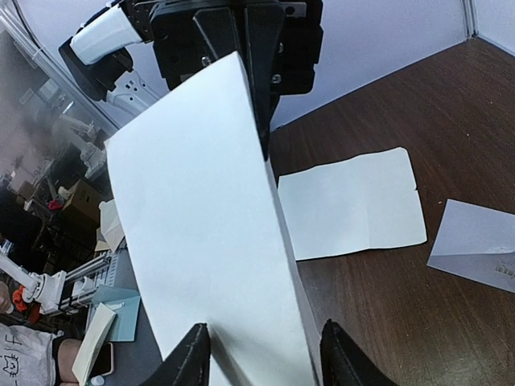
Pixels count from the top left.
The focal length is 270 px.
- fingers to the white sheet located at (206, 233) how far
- About 4.5 cm straight-line.
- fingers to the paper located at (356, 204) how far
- About 36.6 cm straight-line.
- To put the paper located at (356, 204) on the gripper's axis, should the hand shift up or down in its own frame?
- It's down in the gripper's frame.
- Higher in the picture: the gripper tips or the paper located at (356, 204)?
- In the picture, the paper located at (356, 204) appears higher than the gripper tips.
